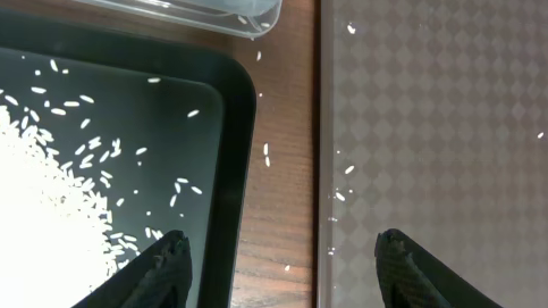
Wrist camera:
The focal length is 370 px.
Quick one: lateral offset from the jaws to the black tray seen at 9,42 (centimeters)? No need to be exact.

left 14 centimeters

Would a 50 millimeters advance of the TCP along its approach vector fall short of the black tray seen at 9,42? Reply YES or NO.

YES

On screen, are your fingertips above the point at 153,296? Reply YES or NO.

YES

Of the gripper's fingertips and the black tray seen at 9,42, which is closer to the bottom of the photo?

the gripper's fingertips

